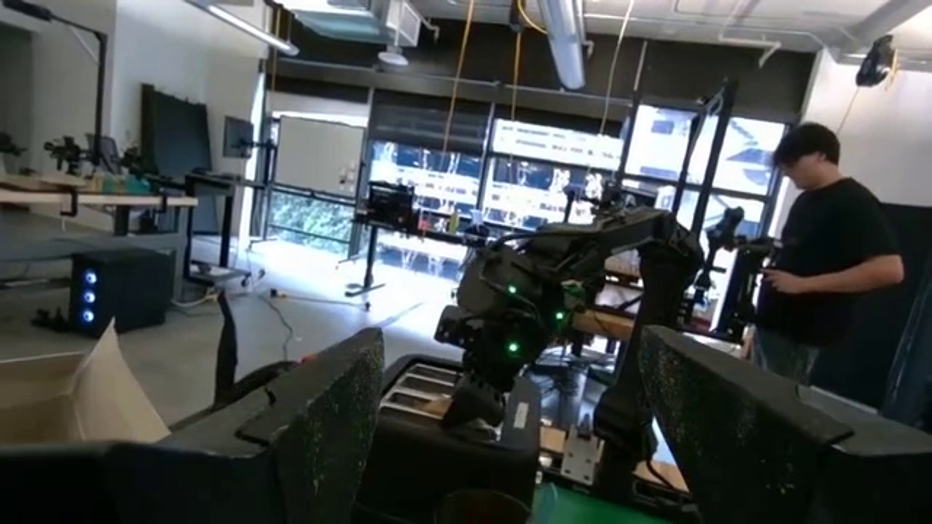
Operator: move needed by the fingertips to reach the box @ [73, 395], gripper frame
[centimeters] No need to be exact. Say it as you would aloud.
Robot: Twenty centimetres left, eight centimetres down and ten centimetres forward
